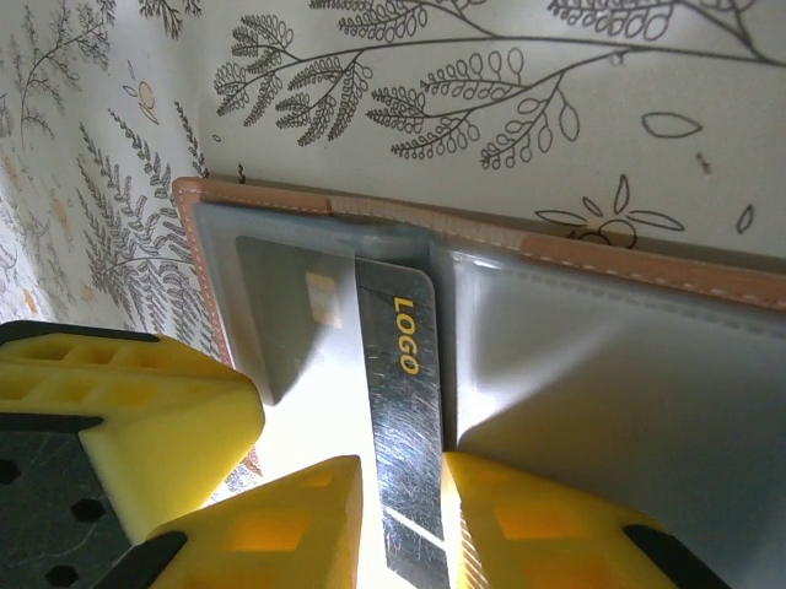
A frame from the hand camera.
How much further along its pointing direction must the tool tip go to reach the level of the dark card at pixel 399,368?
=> Approx. 16 mm.
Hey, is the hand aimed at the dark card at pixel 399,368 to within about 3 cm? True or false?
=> true
